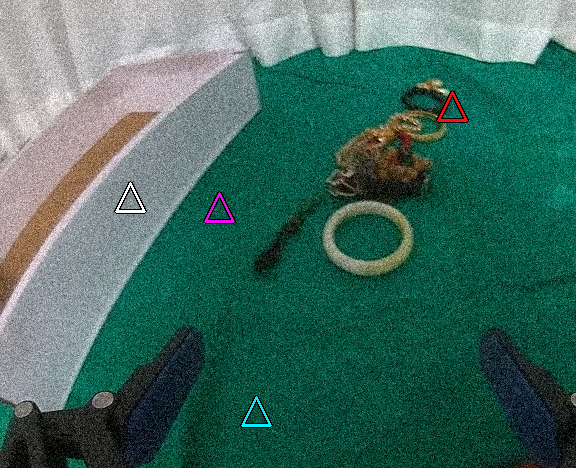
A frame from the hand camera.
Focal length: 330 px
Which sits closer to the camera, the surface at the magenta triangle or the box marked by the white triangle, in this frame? box marked by the white triangle
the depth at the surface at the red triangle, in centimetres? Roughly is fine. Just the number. 40
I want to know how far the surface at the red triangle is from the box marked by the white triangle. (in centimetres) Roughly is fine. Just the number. 43
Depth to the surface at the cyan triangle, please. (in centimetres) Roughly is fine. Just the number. 20
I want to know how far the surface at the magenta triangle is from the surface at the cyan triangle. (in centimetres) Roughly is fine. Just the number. 21
